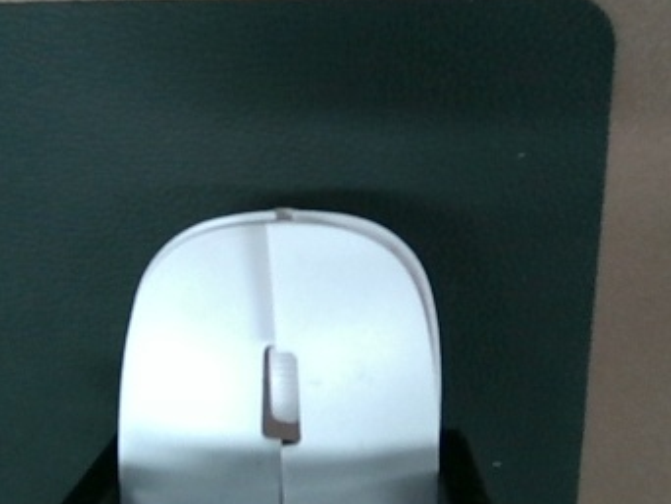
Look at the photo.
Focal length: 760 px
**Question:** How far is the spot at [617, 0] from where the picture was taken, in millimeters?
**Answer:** 148

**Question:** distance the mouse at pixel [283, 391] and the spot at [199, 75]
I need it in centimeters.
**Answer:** 6.6

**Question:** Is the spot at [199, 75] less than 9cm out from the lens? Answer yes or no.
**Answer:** No

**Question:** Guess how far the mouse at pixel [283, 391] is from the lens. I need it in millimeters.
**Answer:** 132

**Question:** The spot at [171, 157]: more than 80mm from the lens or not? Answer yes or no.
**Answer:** Yes

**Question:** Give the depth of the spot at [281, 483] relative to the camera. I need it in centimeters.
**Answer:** 13.5

